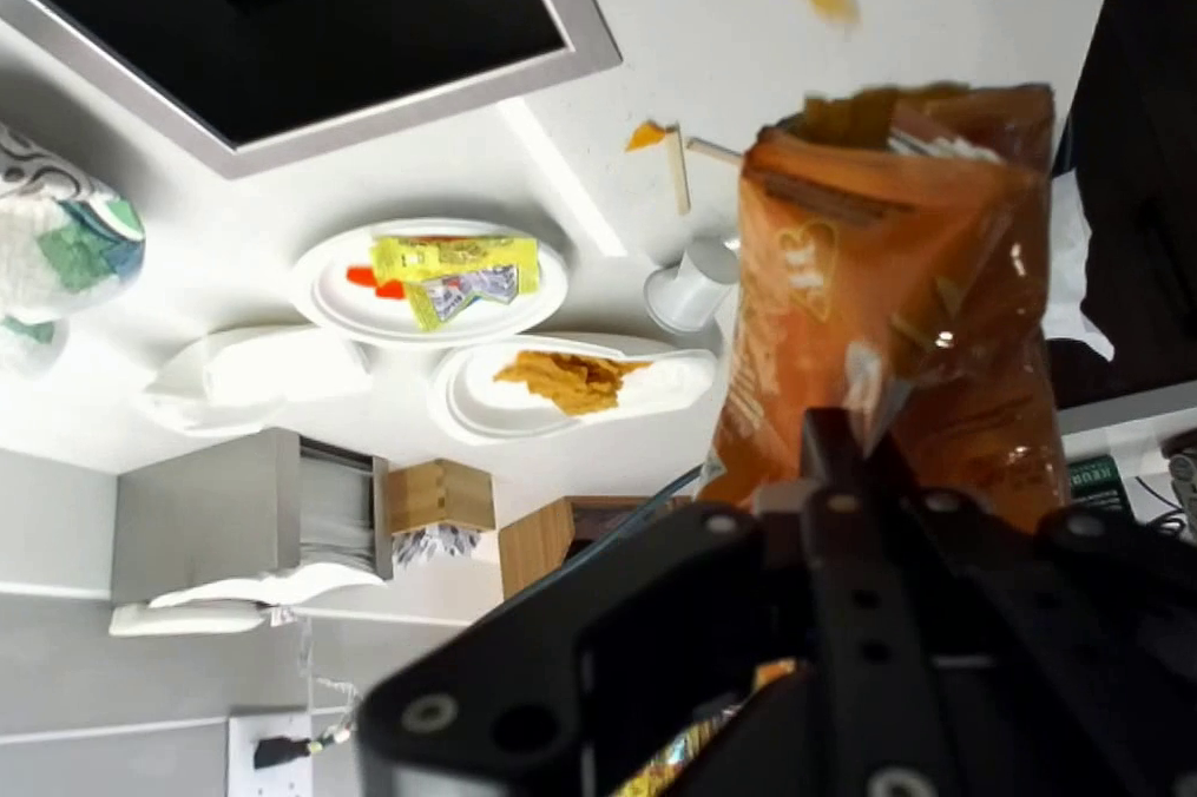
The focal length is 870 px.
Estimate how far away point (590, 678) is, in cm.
9.6
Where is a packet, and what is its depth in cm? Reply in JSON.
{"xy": [892, 191], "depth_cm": 15.1}
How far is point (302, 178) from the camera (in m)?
0.391
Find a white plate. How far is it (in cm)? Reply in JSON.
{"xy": [488, 412], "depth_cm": 66.3}
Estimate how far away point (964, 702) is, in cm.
8.9
